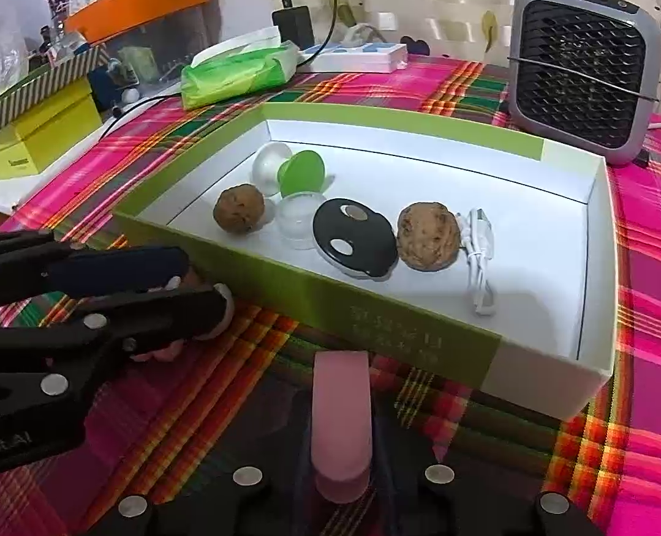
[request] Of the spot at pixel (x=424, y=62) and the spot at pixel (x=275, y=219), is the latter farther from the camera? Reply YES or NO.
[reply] NO
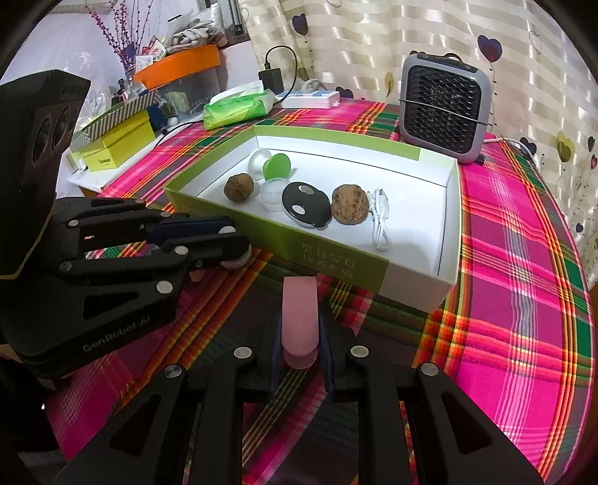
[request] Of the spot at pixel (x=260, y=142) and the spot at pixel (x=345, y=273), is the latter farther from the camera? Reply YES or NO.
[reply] NO
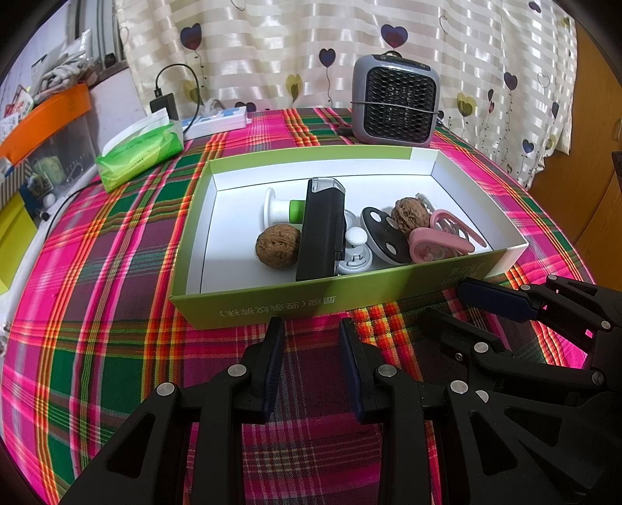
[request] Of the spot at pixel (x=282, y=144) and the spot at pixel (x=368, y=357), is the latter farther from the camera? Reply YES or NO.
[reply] NO
